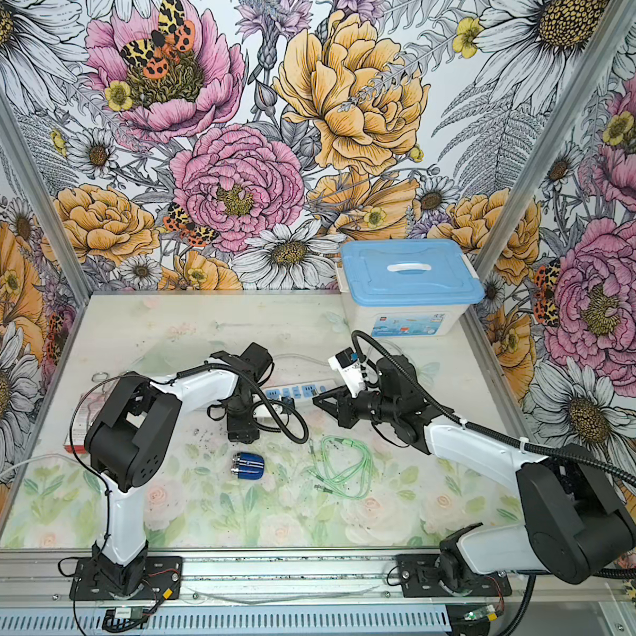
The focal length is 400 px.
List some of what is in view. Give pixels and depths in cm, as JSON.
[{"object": "blue lidded storage box", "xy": [389, 288], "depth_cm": 101.6}]
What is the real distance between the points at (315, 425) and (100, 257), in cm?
77.7
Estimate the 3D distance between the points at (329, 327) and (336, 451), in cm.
37.8
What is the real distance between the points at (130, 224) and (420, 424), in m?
0.879
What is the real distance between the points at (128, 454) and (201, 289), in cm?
81.4
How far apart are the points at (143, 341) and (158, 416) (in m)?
0.641
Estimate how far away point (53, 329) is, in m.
1.103
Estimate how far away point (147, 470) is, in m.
0.526
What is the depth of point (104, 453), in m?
0.526
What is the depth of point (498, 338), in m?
1.140
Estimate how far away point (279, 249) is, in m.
1.171
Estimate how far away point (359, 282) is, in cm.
101.5
